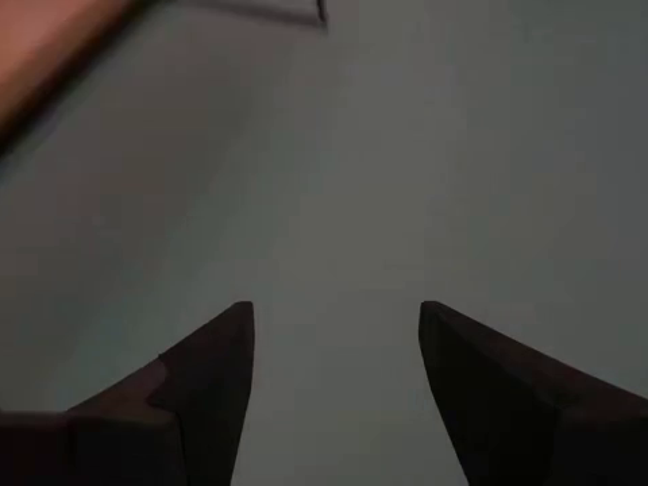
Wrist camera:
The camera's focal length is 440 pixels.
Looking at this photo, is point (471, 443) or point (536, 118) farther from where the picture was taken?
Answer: point (536, 118)
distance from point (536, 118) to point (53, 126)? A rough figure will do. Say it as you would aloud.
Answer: forty-two centimetres
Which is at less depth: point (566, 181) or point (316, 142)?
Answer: point (566, 181)
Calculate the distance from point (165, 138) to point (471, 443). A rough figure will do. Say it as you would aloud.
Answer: thirty-five centimetres
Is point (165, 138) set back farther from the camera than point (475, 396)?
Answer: yes
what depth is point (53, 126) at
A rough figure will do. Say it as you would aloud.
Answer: forty centimetres
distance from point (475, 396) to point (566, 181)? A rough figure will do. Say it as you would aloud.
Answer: twenty-five centimetres
